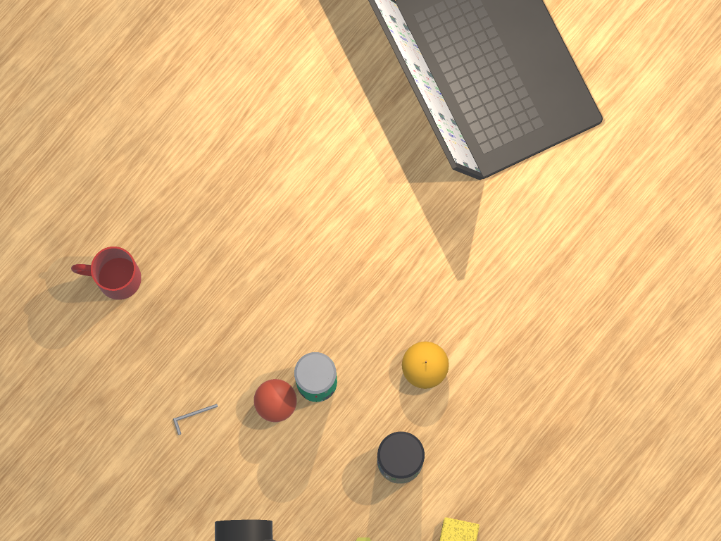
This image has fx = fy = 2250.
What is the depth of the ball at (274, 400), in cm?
355.8
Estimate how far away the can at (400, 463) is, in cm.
357.4
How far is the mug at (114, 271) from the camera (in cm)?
360.8
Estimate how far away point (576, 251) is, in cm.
368.7
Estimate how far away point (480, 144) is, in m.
3.705
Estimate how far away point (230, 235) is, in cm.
369.2
